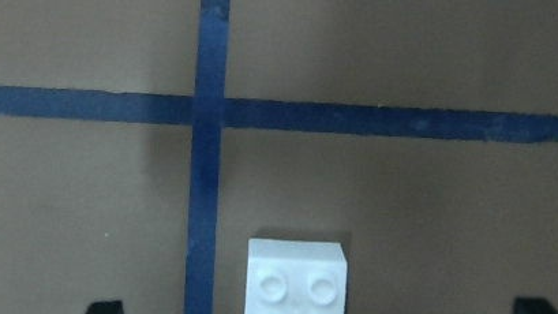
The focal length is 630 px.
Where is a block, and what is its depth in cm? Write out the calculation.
Position in the image: (298, 280)
Edges: (245, 295), (345, 301)
Span in pixels = sqrt((345 - 245)^2 + (301 - 295)^2) = 100 px
True span ≈ 2.9 cm
Distance = focal length * true span / span in pixels = 630 * 2.9 / 100 = 18.3 cm
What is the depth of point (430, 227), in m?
0.195
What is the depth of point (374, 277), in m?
0.196
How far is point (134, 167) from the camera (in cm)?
19.5
